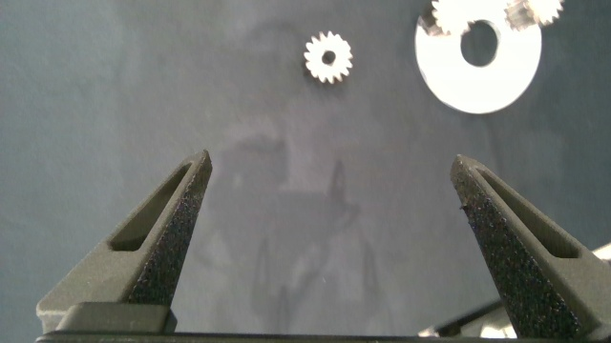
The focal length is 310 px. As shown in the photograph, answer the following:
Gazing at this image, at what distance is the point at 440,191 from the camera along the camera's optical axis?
1.094 feet

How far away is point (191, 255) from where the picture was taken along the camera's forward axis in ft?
0.97

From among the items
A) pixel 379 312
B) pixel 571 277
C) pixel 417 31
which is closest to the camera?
pixel 571 277

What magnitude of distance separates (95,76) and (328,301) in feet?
1.01

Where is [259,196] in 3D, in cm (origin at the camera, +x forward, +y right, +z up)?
(30.2, -4.5, -2.5)

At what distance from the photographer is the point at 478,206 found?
0.342ft

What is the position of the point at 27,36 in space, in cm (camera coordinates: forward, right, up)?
(25.6, -23.1, 11.2)

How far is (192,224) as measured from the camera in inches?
4.38

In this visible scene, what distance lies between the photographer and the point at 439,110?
323 millimetres

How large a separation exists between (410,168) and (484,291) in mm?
176

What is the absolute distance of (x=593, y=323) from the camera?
64 mm

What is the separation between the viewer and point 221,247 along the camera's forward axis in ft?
0.99

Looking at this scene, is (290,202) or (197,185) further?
(290,202)

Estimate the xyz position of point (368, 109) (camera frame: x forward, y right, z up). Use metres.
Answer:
(0.310, 0.063, 0.062)

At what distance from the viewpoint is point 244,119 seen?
292 mm

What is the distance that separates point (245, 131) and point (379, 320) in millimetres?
248

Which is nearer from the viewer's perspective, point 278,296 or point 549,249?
point 549,249

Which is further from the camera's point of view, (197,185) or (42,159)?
(42,159)

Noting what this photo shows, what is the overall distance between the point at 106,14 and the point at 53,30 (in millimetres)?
44

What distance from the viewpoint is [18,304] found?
0.905 feet

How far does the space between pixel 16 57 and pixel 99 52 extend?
64 mm

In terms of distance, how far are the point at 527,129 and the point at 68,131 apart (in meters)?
0.46

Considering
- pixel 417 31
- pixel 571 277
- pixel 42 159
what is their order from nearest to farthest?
pixel 571 277
pixel 42 159
pixel 417 31
